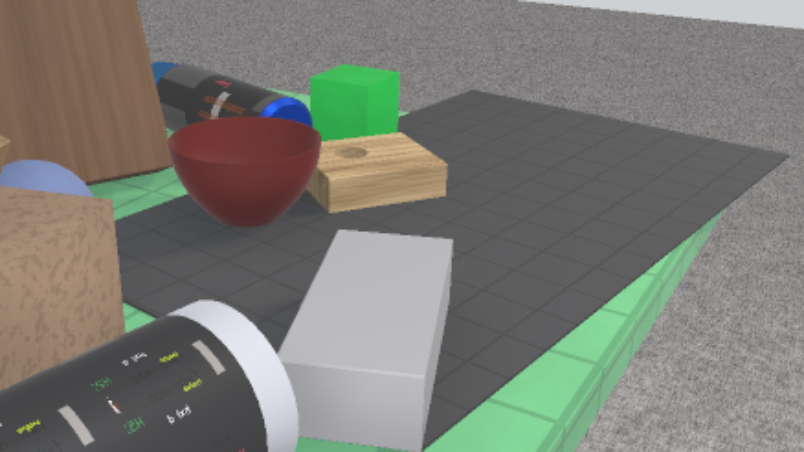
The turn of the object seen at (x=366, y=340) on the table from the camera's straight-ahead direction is 7 deg.
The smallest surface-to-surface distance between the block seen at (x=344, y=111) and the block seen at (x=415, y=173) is 31 mm.
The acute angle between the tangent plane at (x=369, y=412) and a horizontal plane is 90 deg.
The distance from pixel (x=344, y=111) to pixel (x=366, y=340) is 341 mm.
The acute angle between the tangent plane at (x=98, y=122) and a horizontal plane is 65 deg.
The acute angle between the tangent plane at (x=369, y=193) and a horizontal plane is 90 deg.
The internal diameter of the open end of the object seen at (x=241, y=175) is 89 mm.
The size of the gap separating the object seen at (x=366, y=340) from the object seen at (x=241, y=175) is 71 mm.
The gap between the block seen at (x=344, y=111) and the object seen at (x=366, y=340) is 222 mm.
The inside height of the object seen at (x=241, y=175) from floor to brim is 42 mm.
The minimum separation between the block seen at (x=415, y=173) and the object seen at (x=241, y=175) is 8 mm.
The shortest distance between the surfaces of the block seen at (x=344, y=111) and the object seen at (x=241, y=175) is 97 mm.
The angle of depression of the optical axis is 23 deg.
